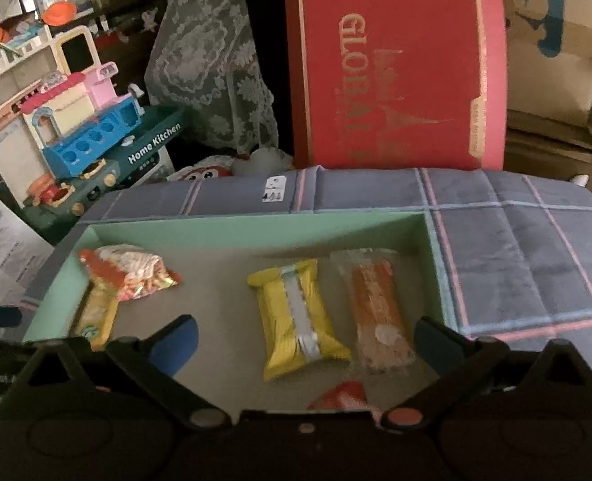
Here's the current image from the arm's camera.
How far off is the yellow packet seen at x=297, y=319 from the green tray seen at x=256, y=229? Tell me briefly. Roughly 102 millimetres.
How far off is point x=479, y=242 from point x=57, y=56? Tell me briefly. Roughly 1015 millimetres.
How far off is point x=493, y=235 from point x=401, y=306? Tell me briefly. Roughly 143 millimetres.
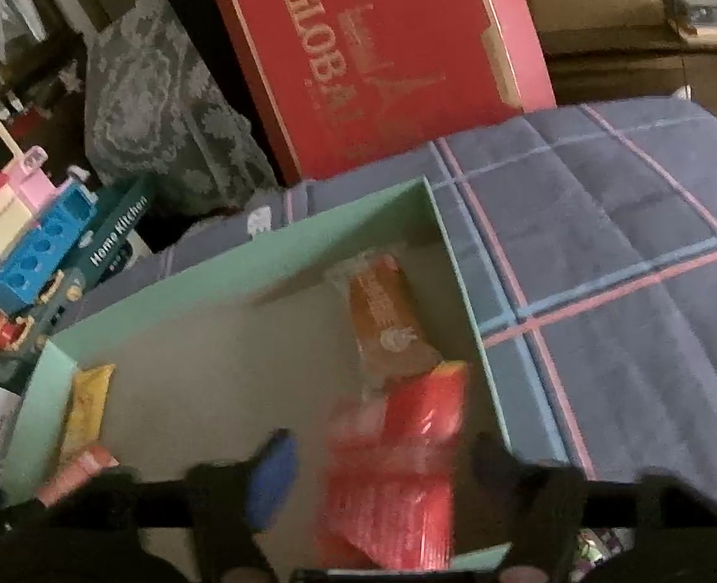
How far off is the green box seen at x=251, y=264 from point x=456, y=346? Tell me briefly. Roughly 168 millimetres.
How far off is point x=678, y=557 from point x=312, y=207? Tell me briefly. Roughly 431 millimetres.
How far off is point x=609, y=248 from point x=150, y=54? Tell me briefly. Roughly 993 millimetres.
